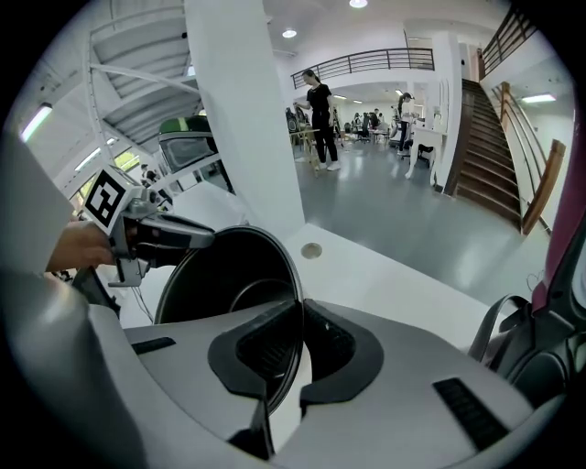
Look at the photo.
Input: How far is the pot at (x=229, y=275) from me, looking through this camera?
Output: 199 millimetres
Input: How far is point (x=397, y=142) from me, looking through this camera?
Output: 2918 millimetres
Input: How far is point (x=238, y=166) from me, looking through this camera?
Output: 483 millimetres
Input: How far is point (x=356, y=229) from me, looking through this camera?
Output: 1298 millimetres
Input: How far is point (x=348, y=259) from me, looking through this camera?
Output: 338 millimetres
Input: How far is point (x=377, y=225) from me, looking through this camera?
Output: 1271 millimetres
